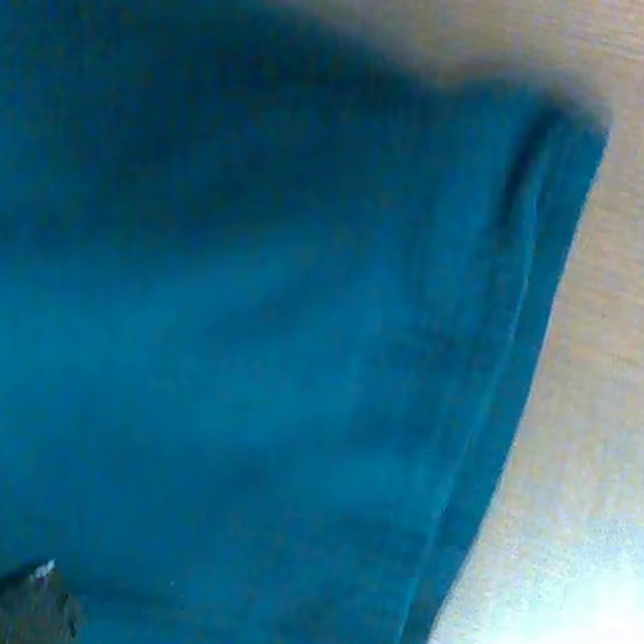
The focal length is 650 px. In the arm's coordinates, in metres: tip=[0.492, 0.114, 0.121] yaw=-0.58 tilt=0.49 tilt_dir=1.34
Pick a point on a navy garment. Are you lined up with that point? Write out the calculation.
Navy garment: at (151, 253)
Spot straight below the gripper: (441, 473)
Gap right in the picture ≈ -0.104 m
Gap up in the picture ≈ 0.077 m
Picture right, in the arm's axes = (cos(yaw), sin(yaw)) = (cos(-0.58), sin(-0.58)) = (0.836, -0.548)
Picture up, in the arm's axes = (-sin(yaw), cos(yaw)) = (0.548, 0.836)
Move = gap right × picture right + gap up × picture up = -0.104 × (0.836, -0.548) + 0.077 × (0.548, 0.836) = (-0.045, 0.121) m
Target = tip + move = (0.492, 0.114) + (-0.045, 0.121) = (0.447, 0.235) m
Distance to move = √((-0.045)² + 0.121²) = 0.129 m
Lined up (within 0.02 m)? 0.129 ≥ 0.02, so no
